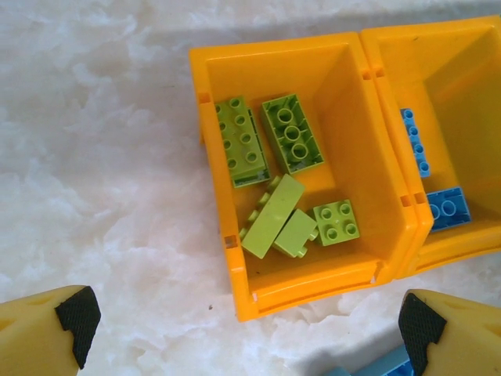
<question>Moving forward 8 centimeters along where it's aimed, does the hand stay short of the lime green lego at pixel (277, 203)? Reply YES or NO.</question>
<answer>YES.</answer>
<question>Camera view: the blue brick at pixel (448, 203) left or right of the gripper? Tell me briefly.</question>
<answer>The answer is right.</answer>
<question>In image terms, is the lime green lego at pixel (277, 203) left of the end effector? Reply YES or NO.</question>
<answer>NO.</answer>
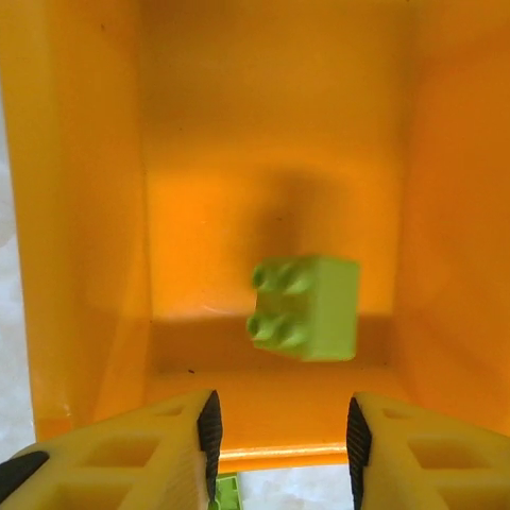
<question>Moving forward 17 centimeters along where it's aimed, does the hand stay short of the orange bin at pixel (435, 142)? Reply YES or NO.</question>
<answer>NO.</answer>
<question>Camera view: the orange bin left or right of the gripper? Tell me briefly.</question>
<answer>The answer is right.</answer>
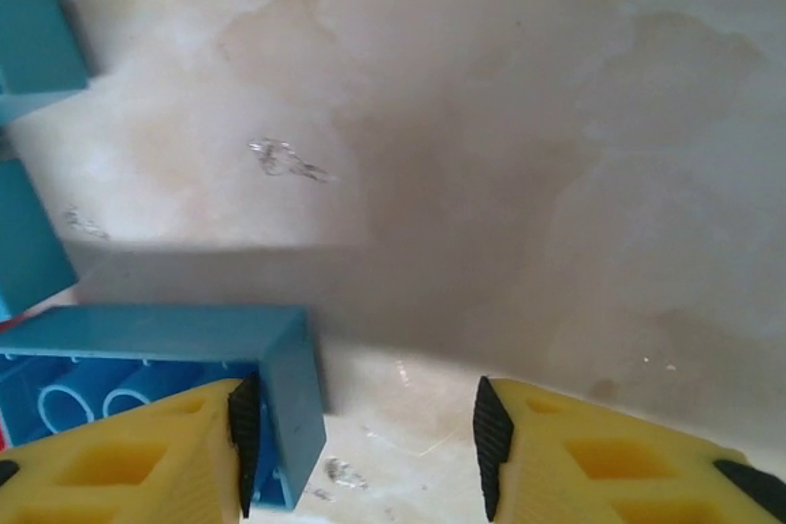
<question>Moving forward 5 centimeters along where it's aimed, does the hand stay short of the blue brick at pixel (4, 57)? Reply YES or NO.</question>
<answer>NO.</answer>
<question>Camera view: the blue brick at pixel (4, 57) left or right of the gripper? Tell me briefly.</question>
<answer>The answer is left.</answer>
